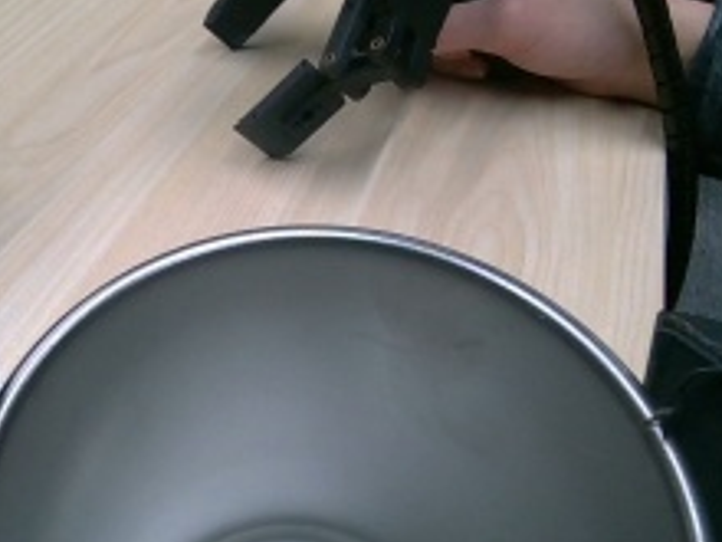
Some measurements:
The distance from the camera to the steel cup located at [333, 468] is one hundred twenty-one millimetres.
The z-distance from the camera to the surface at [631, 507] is ninety-three millimetres.
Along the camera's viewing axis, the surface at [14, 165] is two hundred eighty-one millimetres out.
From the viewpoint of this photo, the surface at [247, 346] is one hundred ten millimetres away.
